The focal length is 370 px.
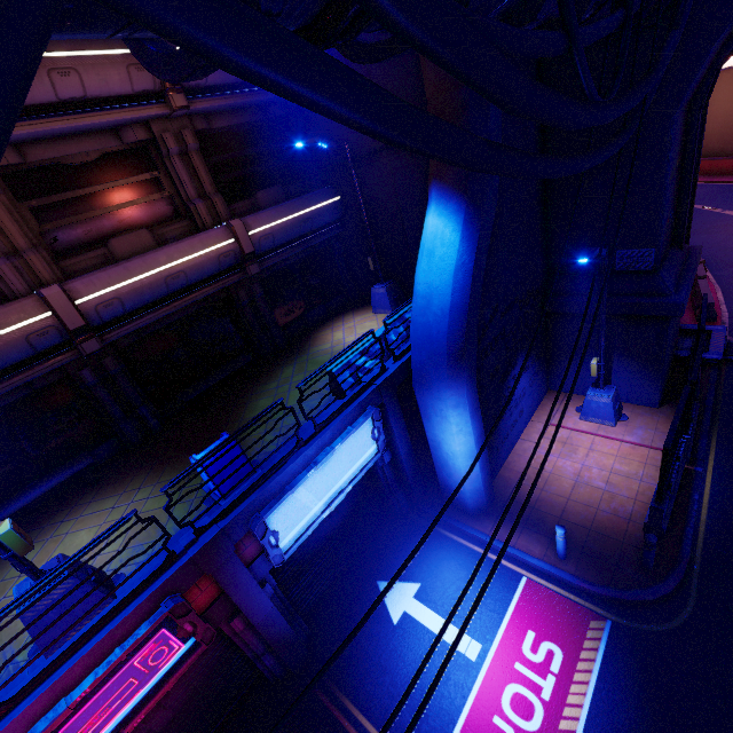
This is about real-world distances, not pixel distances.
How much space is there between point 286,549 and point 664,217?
41.3 ft

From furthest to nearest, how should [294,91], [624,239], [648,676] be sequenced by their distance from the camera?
[624,239]
[648,676]
[294,91]

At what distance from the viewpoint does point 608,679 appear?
7.06m

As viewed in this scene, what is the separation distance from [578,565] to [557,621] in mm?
1394

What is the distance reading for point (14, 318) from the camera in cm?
802

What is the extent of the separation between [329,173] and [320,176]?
17.5 inches

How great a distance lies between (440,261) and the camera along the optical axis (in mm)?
8305

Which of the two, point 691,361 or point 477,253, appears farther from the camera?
point 691,361

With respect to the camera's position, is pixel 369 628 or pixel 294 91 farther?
pixel 369 628

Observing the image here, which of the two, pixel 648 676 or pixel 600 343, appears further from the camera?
pixel 600 343

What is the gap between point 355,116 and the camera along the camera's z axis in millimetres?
1436

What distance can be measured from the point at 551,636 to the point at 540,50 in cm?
1003

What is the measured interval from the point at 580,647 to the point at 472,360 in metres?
6.35

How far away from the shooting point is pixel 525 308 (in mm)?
11359

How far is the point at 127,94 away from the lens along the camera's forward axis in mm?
9203

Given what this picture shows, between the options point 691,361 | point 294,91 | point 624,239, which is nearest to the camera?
point 294,91

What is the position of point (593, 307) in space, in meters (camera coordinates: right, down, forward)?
(7.03, -1.82, 11.34)

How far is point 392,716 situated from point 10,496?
11.5m

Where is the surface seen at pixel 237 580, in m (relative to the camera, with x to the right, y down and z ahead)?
(-2.45, 4.07, 6.98)

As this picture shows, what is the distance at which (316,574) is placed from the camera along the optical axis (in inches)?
387

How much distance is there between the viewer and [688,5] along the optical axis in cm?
538

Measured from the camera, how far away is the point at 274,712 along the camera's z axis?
26.6 feet

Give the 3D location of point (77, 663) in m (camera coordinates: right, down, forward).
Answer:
(-4.12, 4.23, 5.22)
